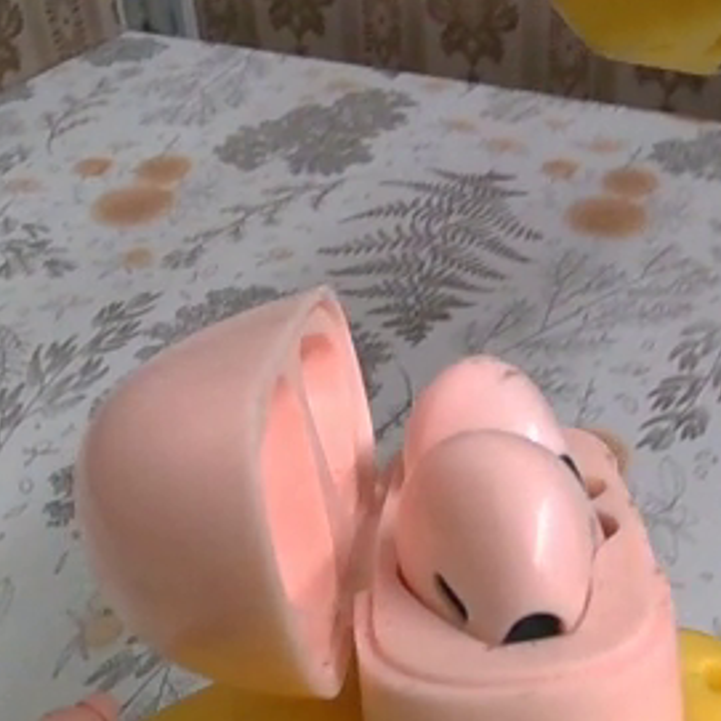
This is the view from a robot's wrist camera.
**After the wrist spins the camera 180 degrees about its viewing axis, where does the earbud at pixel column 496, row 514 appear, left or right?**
left

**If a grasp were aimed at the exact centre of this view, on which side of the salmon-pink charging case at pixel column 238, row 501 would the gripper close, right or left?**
right

